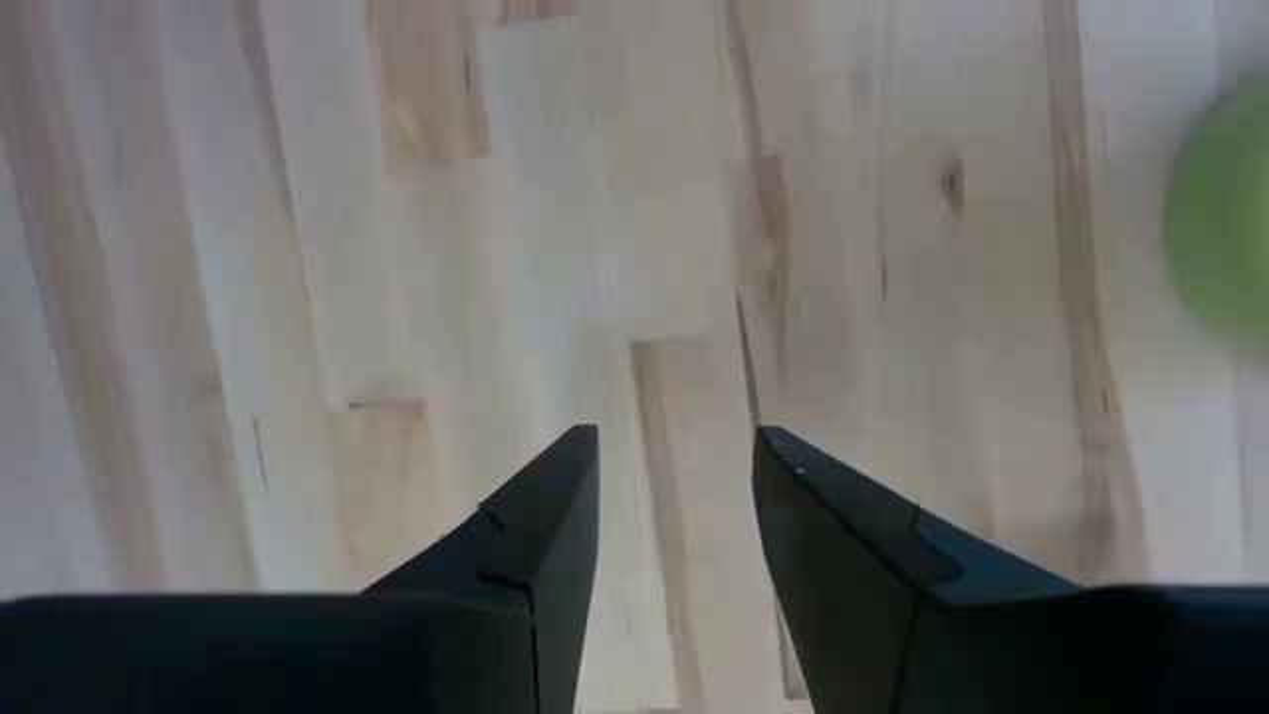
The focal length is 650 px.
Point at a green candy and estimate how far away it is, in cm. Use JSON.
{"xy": [1218, 191], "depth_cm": 20.0}
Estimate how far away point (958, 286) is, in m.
0.240
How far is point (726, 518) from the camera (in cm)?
25.8
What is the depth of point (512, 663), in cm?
5.0
